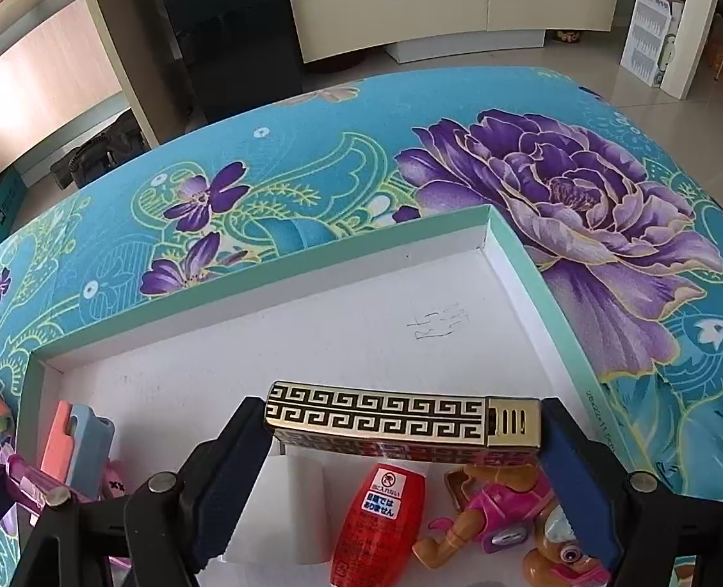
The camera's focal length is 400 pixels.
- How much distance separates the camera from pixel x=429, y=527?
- 12.7 cm
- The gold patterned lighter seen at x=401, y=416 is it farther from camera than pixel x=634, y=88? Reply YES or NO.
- NO
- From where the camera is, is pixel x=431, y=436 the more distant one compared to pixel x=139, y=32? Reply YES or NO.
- NO
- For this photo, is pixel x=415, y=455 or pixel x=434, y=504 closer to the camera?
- pixel x=415, y=455
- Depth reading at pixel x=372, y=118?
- 27.6 cm
